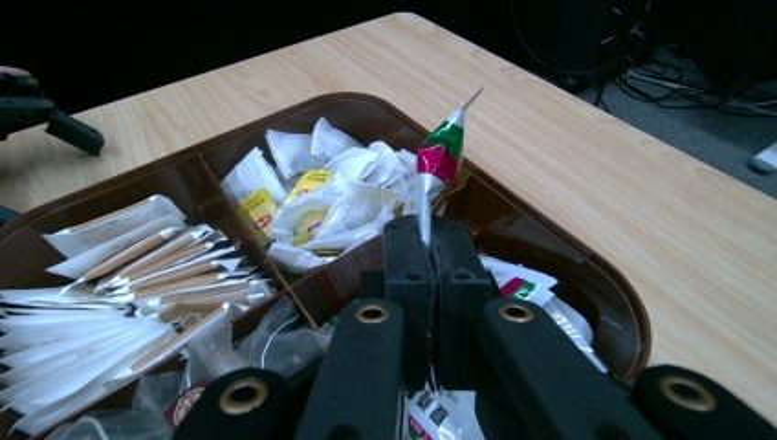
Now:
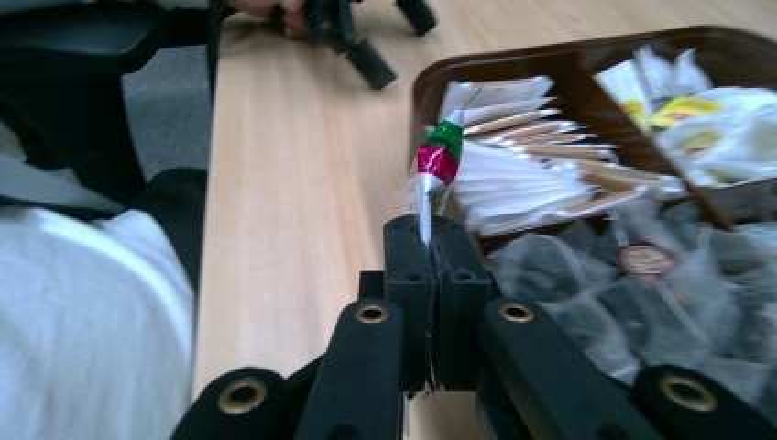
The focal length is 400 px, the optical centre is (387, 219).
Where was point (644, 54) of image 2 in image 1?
[272, 135]
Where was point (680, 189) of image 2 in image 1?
[268, 291]
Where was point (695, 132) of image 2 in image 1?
[300, 214]
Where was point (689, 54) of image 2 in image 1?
[322, 121]
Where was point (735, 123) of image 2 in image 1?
[338, 192]
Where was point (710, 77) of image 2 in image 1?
[351, 137]
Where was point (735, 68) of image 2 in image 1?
[365, 124]
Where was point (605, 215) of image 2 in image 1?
[180, 355]
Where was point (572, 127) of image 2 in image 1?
[204, 235]
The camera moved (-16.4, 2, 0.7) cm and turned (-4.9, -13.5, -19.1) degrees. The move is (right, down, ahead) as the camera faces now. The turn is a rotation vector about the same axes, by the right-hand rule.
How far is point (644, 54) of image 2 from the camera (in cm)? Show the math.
Match in image 1: (272, 135)
Lens distortion: small
Without the rotation = (272, 135) rotated by (4.9, 13.5, 19.1) degrees = (405, 84)
Parallax in x = 405 − 644 = -239 px
Pixels from centre = 405 − 387 = 18 px
Depth = (focal length × move right − pixels from centre × move ahead) / parallax = (400 × (-16.4) − 18 × 0.7) / (-239) = (-6560 − 12.6) / (-239) = -6572.6 / (-239) = 27.5 cm
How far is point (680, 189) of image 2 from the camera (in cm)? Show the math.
Match in image 1: (268, 291)
Lens distortion: small
Without the rotation = (268, 291) rotated by (4.9, 13.5, 19.1) degrees = (354, 229)
Parallax in x = 354 − 680 = -326 px
Pixels from centre = 354 − 387 = -33 px
Depth = (focal length × move right − pixels from centre × move ahead) / parallax = (400 × (-16.4) − (-33) × 0.7) / (-326) = (-6560 − (-23.1)) / (-326) = -6536.9 / (-326) = 20.1 cm
